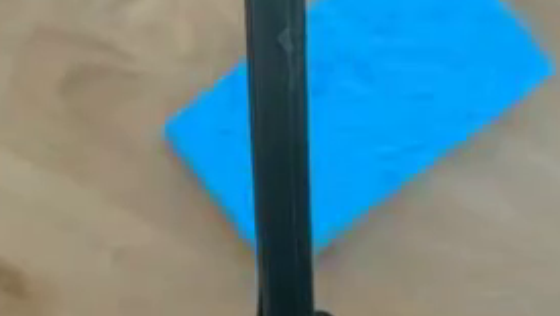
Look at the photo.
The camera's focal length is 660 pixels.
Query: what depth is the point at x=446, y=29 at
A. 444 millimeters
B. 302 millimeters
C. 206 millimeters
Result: C
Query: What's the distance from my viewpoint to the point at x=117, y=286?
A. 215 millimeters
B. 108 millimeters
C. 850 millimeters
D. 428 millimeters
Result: A
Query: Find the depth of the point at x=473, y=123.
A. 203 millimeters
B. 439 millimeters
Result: A
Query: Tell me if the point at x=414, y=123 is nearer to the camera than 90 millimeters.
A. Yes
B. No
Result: B
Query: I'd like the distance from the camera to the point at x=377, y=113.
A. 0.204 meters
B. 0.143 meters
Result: A
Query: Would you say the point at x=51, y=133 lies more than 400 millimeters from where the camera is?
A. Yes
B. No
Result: B
